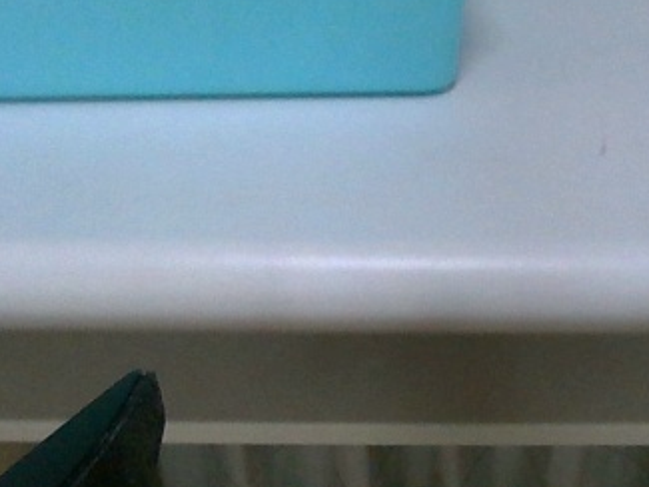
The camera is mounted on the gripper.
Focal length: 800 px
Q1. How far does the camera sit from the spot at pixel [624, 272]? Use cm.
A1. about 23.0 cm

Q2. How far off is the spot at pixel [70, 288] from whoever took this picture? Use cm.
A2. about 24.5 cm

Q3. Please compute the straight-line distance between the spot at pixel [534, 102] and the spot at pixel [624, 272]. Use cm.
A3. about 10.2 cm

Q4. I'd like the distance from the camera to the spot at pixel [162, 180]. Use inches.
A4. about 10.9 in

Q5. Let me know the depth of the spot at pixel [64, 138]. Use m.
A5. about 0.299 m

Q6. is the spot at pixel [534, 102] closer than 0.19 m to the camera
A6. no

